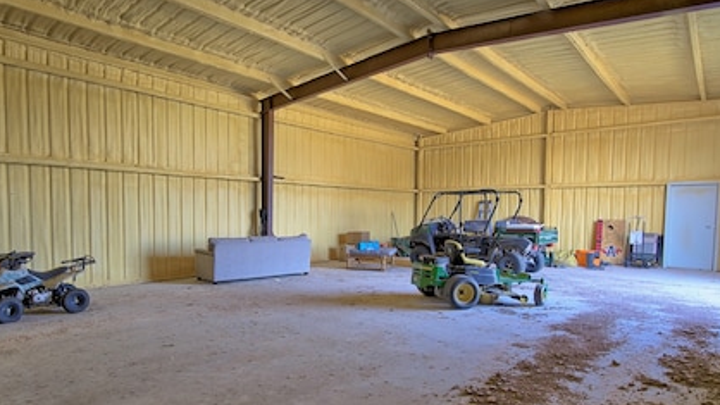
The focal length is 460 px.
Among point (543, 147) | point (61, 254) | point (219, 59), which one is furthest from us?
point (543, 147)

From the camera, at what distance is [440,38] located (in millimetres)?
7902

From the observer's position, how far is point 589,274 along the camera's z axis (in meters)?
11.2

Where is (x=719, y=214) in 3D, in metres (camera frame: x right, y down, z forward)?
(8.86, 0.37, 12.46)

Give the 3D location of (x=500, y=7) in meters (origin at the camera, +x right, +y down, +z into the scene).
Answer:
(2.01, -2.82, 7.21)

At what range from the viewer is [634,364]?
14.2 feet

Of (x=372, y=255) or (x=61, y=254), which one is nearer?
(x=61, y=254)

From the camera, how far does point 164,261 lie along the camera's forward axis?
30.1 ft

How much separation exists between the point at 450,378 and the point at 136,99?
795 centimetres

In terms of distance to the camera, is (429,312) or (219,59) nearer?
(429,312)

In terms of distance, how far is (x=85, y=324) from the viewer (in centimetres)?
522

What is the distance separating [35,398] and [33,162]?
5582 millimetres

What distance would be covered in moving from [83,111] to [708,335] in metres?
9.74

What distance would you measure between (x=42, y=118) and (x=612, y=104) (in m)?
13.9

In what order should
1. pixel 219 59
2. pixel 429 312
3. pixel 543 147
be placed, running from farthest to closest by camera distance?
pixel 543 147, pixel 219 59, pixel 429 312

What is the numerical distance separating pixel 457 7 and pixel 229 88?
5.40 m

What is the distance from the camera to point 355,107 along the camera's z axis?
41.8 ft

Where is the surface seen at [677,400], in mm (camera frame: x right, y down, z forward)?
(2267, 1441, 3464)

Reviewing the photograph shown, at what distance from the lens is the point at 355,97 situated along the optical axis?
40.5 ft

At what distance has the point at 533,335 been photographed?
5.28 metres

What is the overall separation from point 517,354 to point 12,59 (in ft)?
27.4

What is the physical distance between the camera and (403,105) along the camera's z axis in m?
13.4

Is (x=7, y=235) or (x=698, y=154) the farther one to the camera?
(x=698, y=154)
